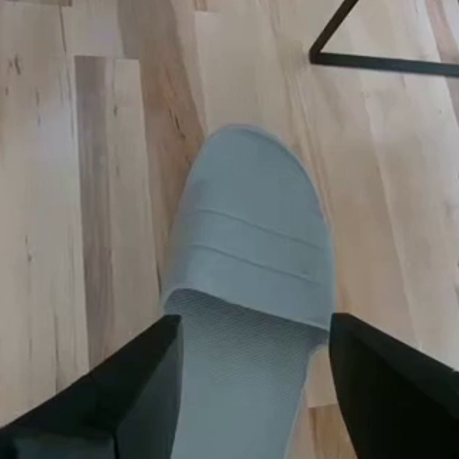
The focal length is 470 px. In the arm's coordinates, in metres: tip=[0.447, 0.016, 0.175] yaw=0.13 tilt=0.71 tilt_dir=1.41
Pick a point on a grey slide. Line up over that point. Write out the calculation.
Grey slide: at (244, 240)
Going straight down, the gripper lands at: (163, 376)
Error right in the image: about 0.034 m
Error up in the image: about 0.069 m
Image right, in the arm's axes = (cos(yaw), sin(yaw)) = (cos(0.13), sin(0.13)) = (0.992, 0.130)
Image up, in the arm's axes = (-sin(yaw), cos(yaw)) = (-0.130, 0.992)
Move = error right * image right + error up * image up = 0.034 * (0.992, 0.130) + 0.069 * (-0.130, 0.992) = (0.025, 0.073) m
Goal = tip + move = (0.447, 0.016) + (0.025, 0.073) = (0.472, 0.089) m
Length of the move = sqrt(0.025^2 + 0.073^2) = 0.077 m
Lined up already (within 0.02 m)? 0.077 >= 0.02, so no
